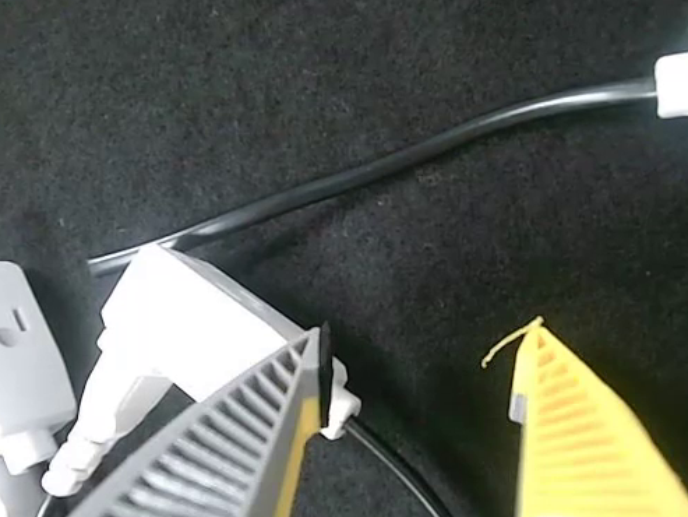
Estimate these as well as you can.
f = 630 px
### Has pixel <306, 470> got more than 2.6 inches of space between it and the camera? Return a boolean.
true

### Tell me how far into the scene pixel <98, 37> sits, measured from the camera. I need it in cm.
19.2 centimetres

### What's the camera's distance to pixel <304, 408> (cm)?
10.9 centimetres

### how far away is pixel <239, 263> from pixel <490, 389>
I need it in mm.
69 millimetres

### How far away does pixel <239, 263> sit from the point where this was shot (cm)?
16.3 centimetres

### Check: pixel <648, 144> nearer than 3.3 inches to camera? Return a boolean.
false

